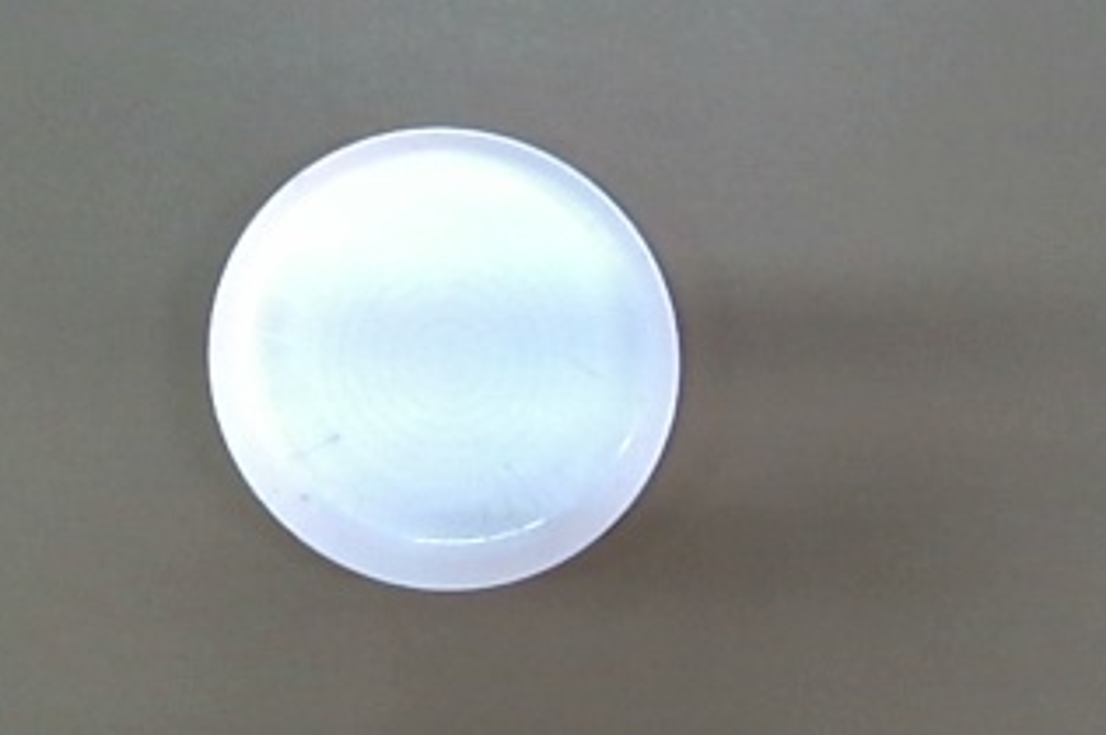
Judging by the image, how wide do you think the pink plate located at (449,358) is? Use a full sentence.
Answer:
Edge to edge, the pink plate located at (449,358) spans 186 mm.
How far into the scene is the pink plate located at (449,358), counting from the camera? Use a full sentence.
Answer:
Seen from the camera, the pink plate located at (449,358) lies at a depth of 545 mm.
